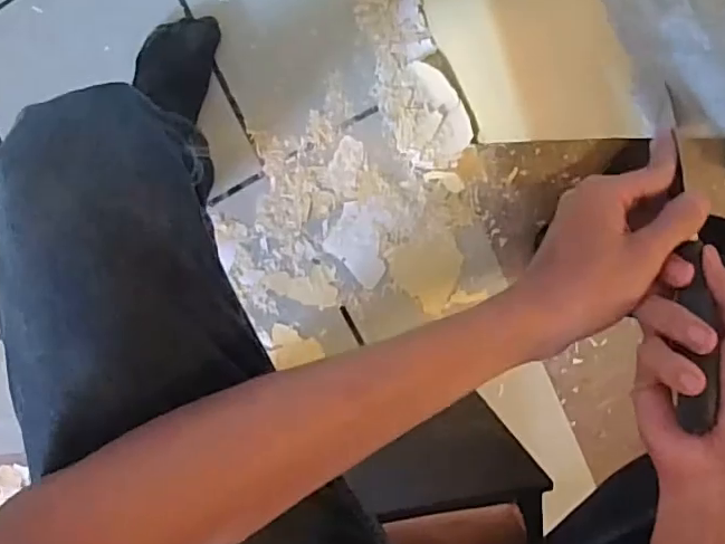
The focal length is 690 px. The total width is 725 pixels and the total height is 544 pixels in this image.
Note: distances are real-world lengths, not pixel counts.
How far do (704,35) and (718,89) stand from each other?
3.2cm

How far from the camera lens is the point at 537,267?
0.32 meters

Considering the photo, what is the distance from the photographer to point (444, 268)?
849 mm

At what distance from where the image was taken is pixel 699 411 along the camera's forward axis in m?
0.28

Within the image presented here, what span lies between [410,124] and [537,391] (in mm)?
380

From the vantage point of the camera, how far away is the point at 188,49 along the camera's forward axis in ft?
2.46

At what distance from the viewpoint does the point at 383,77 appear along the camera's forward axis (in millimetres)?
807

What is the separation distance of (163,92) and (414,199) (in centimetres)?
32.8

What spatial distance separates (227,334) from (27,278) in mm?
98

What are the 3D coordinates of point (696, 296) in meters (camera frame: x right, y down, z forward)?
(0.167, 0.010, 0.318)

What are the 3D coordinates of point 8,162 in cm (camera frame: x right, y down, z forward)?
(-15.5, -5.0, 26.9)

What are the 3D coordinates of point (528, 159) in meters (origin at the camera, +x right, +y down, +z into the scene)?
(0.206, -0.144, 0.845)

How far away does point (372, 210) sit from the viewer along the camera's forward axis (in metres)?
0.83

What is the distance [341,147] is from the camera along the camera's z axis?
2.685ft

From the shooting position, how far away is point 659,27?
1.164ft

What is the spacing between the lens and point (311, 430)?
29.3 centimetres
